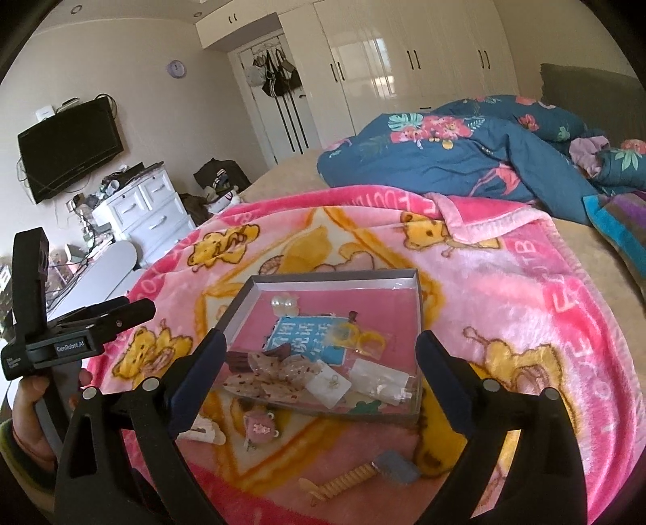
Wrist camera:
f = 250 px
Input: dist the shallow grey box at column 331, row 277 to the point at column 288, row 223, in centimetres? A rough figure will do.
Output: 30 centimetres
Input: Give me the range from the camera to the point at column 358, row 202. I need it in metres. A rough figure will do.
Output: 0.61 metres
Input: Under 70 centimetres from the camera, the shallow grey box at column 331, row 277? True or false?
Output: True
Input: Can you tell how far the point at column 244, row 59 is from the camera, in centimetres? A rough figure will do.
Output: 237 centimetres
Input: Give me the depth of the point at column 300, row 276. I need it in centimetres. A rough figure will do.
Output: 44 centimetres
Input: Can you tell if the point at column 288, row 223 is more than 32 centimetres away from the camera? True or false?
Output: True
